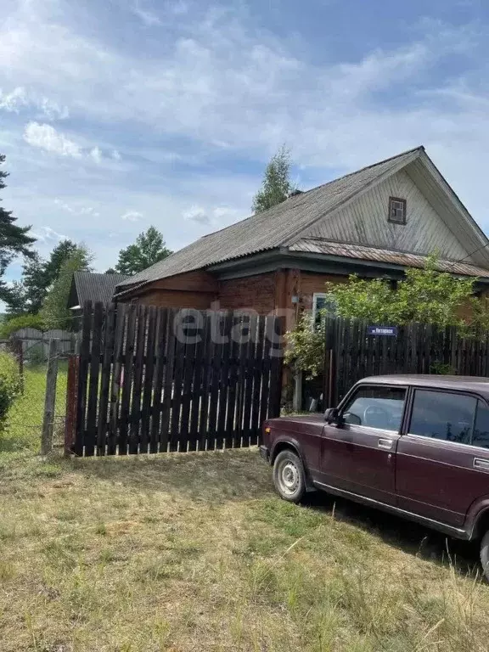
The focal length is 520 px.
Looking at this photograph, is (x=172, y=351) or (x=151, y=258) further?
(x=151, y=258)

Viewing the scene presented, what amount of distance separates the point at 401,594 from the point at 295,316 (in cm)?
892

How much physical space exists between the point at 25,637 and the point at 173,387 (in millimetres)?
4314

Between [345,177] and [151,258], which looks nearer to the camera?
[345,177]

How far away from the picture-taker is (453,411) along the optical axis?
395 centimetres

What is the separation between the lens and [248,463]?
7.02 meters

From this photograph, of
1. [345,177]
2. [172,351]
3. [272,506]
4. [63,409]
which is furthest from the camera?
[345,177]

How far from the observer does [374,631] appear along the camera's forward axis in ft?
9.38

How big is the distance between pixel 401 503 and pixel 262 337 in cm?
388

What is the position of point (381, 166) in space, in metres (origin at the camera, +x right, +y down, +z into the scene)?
(3.86, -4.48, 14.70)

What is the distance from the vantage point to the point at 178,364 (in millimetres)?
6969

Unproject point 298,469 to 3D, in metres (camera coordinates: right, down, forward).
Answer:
(0.54, 1.44, 5.25)

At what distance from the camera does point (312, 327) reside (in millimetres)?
9812

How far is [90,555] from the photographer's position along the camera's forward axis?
3.77m

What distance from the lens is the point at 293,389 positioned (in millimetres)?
11266

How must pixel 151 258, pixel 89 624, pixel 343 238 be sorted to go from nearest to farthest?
pixel 89 624, pixel 343 238, pixel 151 258

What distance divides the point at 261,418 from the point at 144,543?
12.6ft

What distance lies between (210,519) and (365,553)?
1.39 metres

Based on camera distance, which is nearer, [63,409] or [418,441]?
[418,441]

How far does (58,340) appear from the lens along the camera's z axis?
21.0ft

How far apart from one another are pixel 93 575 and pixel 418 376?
3015mm

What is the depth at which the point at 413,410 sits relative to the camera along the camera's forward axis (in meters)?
4.25

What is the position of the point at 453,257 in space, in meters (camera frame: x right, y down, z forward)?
(6.21, -2.03, 15.51)
